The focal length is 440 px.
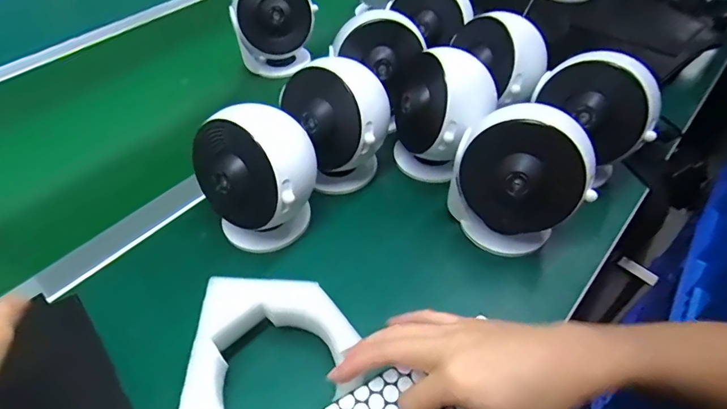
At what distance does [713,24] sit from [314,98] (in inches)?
24.64

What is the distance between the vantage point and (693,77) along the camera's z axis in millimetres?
634

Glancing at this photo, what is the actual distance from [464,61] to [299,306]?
27.3cm

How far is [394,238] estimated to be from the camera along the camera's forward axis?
1.462ft

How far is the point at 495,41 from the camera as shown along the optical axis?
1.480 feet

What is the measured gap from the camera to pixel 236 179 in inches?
14.46

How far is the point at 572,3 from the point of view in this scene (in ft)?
2.14

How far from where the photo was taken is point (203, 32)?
1.985 feet

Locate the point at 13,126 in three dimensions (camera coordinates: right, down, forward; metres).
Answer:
(-0.376, -0.084, 0.472)

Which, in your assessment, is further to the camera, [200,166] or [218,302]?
[200,166]

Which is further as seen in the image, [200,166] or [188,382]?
[200,166]

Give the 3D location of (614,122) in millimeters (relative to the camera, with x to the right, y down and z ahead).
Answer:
(228, -75, 399)

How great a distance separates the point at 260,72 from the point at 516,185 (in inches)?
17.11

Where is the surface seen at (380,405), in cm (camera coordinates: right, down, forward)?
(1.0, 12.4, 27.2)

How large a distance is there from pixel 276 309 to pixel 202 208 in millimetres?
150

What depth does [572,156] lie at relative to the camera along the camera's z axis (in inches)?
13.16

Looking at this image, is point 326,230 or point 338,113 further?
point 326,230

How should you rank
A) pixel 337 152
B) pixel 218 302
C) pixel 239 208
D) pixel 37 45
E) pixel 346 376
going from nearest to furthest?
pixel 346 376 < pixel 218 302 < pixel 239 208 < pixel 337 152 < pixel 37 45

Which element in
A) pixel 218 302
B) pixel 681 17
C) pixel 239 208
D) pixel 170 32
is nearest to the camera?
pixel 218 302

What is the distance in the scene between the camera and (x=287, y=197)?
0.35 meters

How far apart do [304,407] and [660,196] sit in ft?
1.54

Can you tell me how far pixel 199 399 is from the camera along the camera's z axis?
0.28 meters

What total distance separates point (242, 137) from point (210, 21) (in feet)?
1.12
